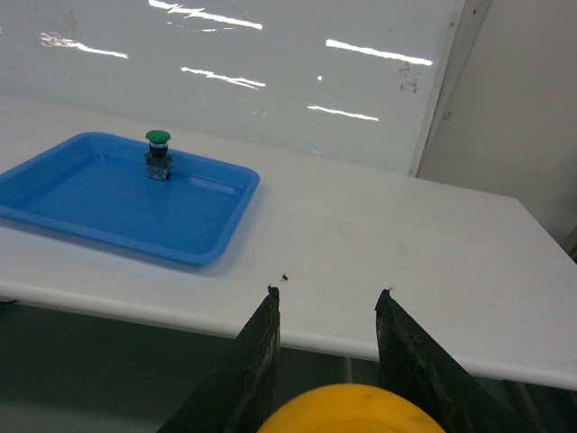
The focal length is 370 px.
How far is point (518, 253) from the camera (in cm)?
64.6
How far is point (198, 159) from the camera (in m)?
0.63
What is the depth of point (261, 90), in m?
0.78
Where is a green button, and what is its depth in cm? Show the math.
Position in the image: (159, 137)
Endpoints: (146, 137), (170, 137)
Span in pixels = 170 − 146 = 24 px
True span ≈ 3.7 cm
Distance from the camera = focal length × true span / span in pixels = 370 × 3.7 / 24 = 57.0 cm
